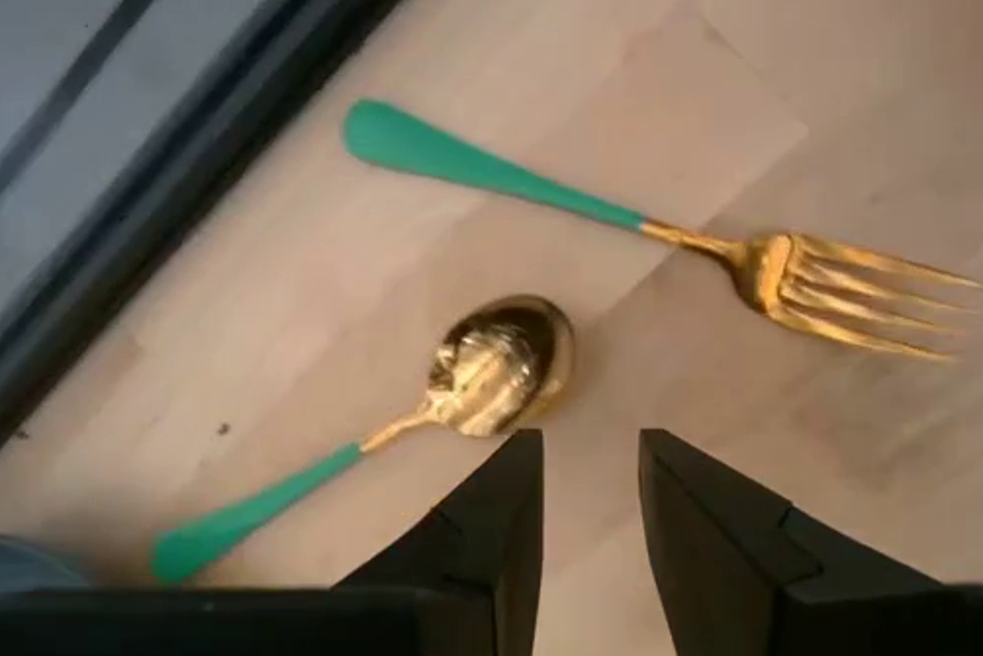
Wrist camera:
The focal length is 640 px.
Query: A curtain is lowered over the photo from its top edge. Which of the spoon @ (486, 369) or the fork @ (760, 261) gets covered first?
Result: the fork
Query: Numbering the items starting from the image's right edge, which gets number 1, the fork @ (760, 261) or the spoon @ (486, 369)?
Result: the fork
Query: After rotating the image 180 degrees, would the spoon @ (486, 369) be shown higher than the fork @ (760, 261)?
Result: yes
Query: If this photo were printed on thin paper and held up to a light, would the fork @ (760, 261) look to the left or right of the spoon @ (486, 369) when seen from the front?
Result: right
